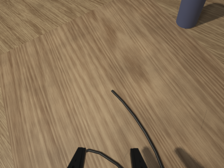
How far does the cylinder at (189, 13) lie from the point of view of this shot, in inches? Approximately 10.2 in.
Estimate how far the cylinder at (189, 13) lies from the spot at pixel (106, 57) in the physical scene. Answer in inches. Around 6.2 in.
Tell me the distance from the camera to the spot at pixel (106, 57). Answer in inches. Roughly 11.4 in from the viewpoint.
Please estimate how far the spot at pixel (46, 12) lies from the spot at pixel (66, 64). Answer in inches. Around 6.8 in.
